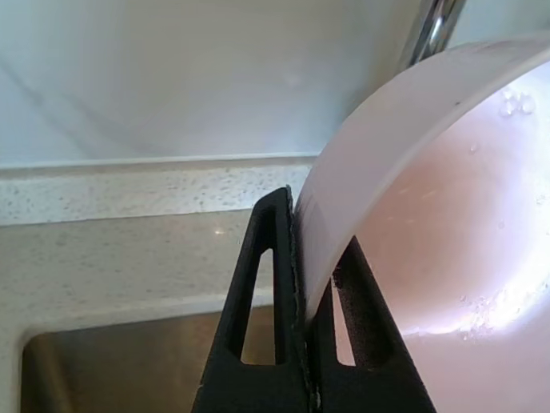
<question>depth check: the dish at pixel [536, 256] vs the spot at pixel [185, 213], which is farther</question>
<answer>The spot at pixel [185, 213]</answer>
